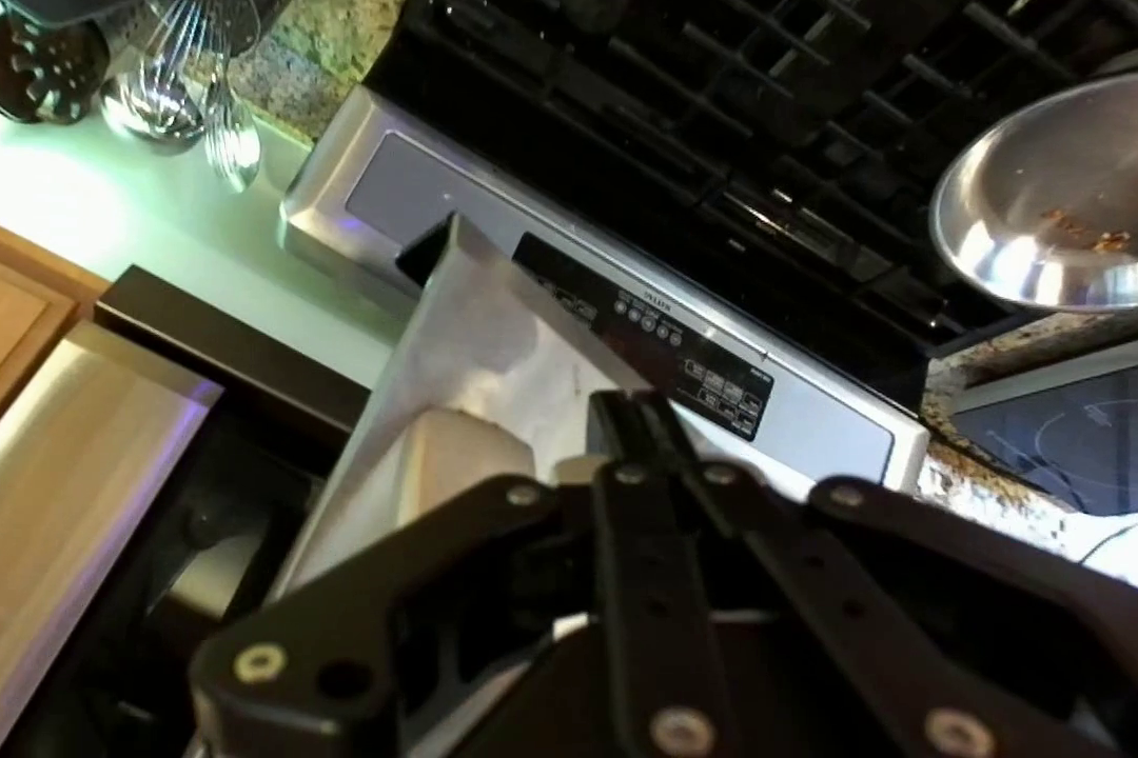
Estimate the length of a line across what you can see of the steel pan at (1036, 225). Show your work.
Actual size ≈ 19.1 cm
Edge pixels: (1045, 98), (1045, 308)
Apparent size = 308 − 98 = 210 px
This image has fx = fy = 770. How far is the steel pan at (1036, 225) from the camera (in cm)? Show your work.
Depth = focal length × actual size ÷ apparent size = 770 × 19.1 ÷ 210 = 70.0 cm
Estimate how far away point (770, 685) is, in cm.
8.5
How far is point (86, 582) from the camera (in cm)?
32.9
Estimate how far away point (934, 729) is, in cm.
7.0
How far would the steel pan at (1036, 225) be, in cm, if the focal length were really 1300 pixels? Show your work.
Depth = focal length × actual size ÷ apparent size = 1300 × 19.1 ÷ 210 = 118.2 cm
